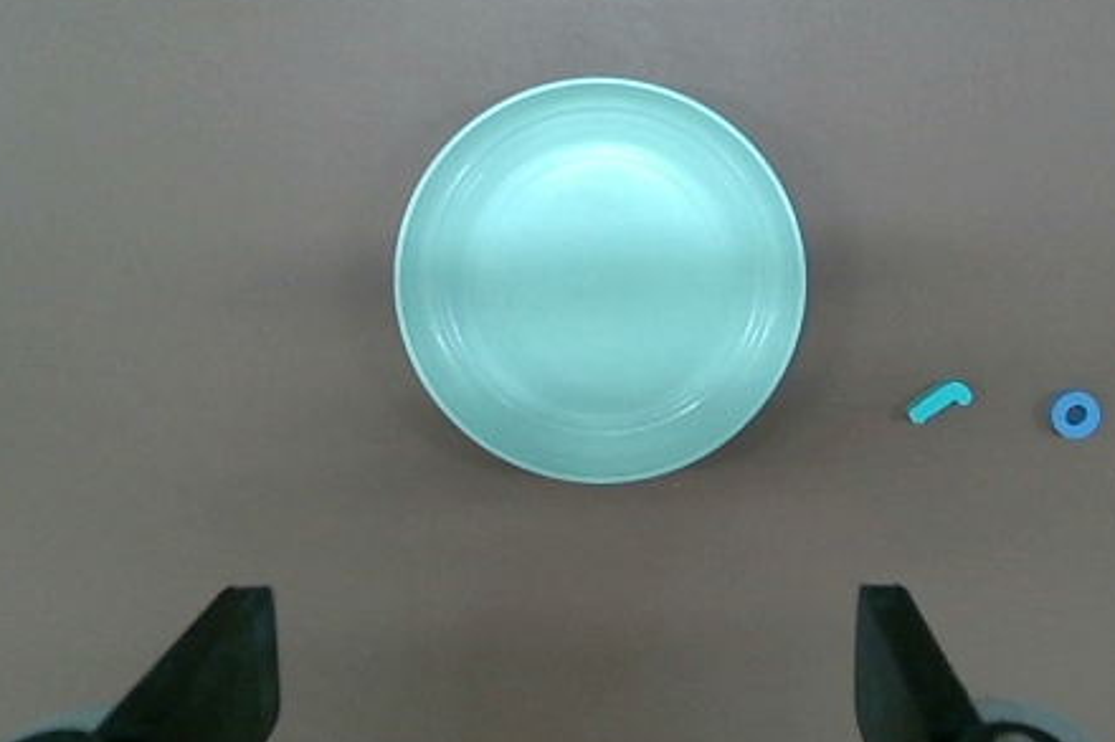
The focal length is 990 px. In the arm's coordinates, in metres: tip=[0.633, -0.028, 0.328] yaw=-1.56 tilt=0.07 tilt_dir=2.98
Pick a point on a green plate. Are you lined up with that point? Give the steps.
Green plate: pixel (599, 274)
Going straight down, the gripper lands at: (618, 258)
Offset right in the image ~ -0.010 m
Offset up in the image ~ -0.008 m
Image right, in the arm's axes = (cos(yaw), sin(yaw)) = (cos(-1.56), sin(-1.56)) = (0.011, -1.000)
Image up, in the arm's axes = (-sin(yaw), cos(yaw)) = (1.000, 0.011)
Move = offset right * image right + offset up * image up = -0.010 * (0.011, -1.000) + (-0.008) * (1.000, 0.011) = (-0.008, 0.010) m
Goal = tip + move = (0.633, -0.028) + (-0.008, 0.010) = (0.625, -0.018) m
Distance to move = sqrt((-0.008)**2 + 0.010**2) = 0.013 m
Lined up (within 0.02 m)? 0.013 < 0.02, so yes
